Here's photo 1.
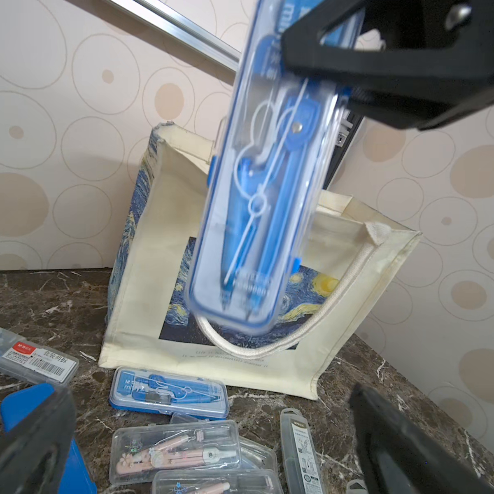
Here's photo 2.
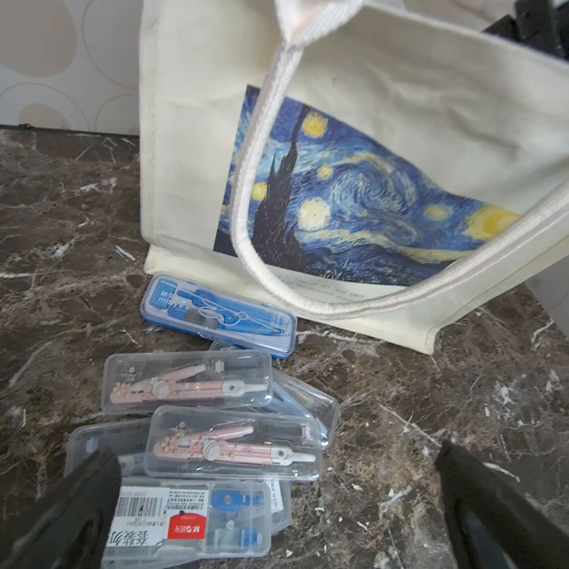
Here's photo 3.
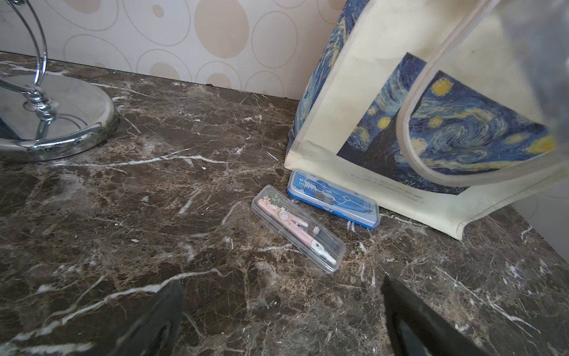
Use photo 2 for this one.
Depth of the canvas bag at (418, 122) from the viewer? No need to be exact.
The camera is 19 cm from the canvas bag at (418, 122).

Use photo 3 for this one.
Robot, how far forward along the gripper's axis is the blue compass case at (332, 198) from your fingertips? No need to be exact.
Around 21 cm forward.

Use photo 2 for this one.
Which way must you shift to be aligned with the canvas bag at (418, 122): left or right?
I'm going with right.

